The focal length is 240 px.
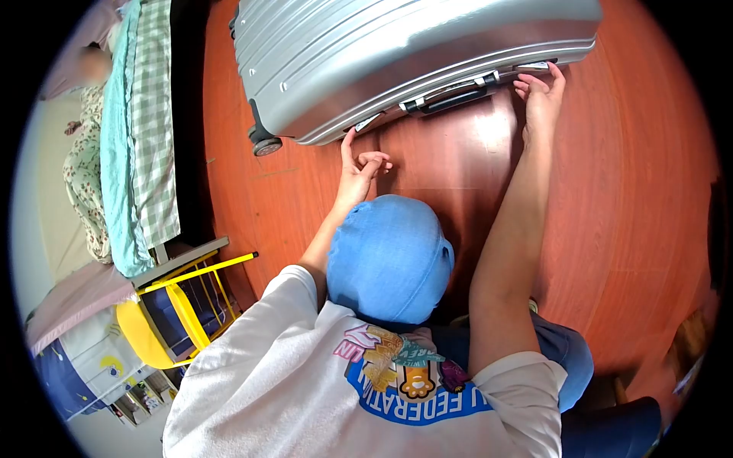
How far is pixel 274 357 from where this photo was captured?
157mm

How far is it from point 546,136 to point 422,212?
0.210m

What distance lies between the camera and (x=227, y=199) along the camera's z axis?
3.126ft

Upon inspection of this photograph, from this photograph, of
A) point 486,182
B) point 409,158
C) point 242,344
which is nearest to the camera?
point 242,344

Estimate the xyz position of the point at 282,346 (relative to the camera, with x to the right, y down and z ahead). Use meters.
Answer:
(-0.071, 0.090, 0.168)

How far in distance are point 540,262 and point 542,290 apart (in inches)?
3.11

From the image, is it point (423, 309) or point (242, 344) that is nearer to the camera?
point (242, 344)

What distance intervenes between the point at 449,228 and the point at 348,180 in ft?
0.930

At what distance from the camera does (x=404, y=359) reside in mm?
257

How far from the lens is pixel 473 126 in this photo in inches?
17.13

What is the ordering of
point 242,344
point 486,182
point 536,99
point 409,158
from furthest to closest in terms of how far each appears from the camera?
point 409,158 → point 486,182 → point 536,99 → point 242,344

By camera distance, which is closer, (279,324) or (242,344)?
(242,344)

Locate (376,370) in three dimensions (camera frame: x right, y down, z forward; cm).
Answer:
(0.7, 13.3, 20.6)

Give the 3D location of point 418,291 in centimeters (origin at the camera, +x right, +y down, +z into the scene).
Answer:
(5.4, 6.0, 24.8)

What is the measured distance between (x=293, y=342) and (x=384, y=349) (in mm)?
106

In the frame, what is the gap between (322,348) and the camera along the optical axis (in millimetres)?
219

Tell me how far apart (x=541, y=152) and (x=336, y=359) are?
1.139 ft

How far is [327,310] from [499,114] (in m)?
0.498

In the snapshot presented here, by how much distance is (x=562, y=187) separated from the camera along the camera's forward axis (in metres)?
0.375

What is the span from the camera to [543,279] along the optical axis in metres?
0.454

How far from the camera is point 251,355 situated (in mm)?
175

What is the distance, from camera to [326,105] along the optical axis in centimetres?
37.1
